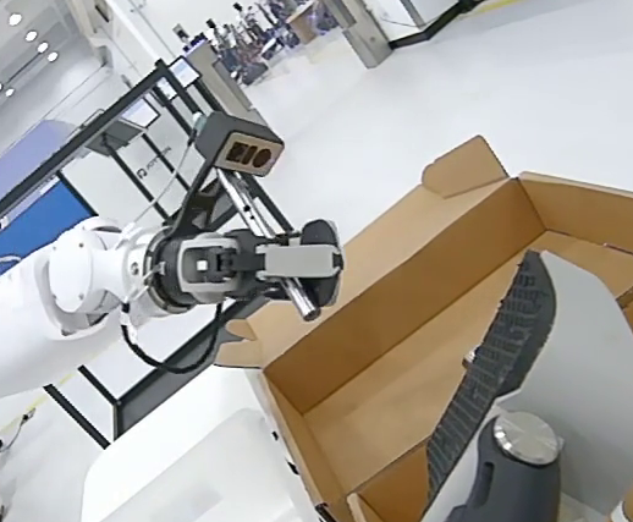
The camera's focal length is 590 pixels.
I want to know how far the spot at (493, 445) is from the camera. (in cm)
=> About 8.5 cm.
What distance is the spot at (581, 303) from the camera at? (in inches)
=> That's 3.9 in.
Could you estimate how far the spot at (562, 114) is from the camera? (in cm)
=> Roughly 251.9 cm.
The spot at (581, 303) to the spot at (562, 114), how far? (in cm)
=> That's roughly 267.1 cm.
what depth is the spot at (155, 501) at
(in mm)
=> About 496 mm.
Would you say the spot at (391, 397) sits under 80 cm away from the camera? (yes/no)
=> Yes.
